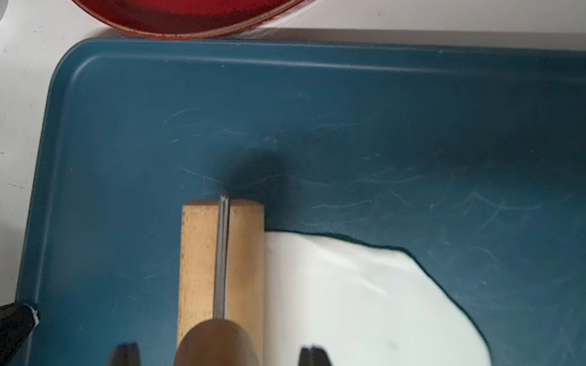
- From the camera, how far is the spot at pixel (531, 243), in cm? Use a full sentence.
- The distance between the lens and the spot at pixel (531, 243) is 20.0 cm.
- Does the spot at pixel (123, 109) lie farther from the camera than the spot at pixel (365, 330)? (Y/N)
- Y
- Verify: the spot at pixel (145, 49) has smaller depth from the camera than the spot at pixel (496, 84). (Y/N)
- N
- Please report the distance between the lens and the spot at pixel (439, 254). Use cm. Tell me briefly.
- The depth at the spot at pixel (439, 254) is 21.1 cm.
